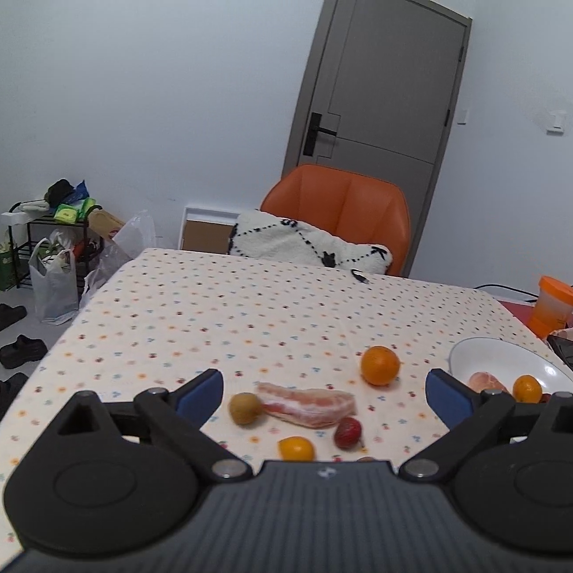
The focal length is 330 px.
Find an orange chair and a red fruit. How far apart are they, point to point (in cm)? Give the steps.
Orange chair: pixel (343, 212), depth ≈ 103.4 cm
Red fruit: pixel (348, 433), depth ≈ 23.7 cm
Offset in the image plane ≈ 37.3 cm
Depth offset = 103.4 − 23.7 = 79.7 cm
Straight-line distance = √(offset in the image plane² + depth offset²) = √(37.3² + 79.7²) = 88.0 cm
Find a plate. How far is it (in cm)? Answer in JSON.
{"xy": [497, 357], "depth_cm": 38.1}
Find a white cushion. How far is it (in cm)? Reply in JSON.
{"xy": [303, 243], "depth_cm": 91.8}
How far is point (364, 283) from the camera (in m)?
0.579
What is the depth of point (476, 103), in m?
1.397
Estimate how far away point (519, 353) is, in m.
0.382
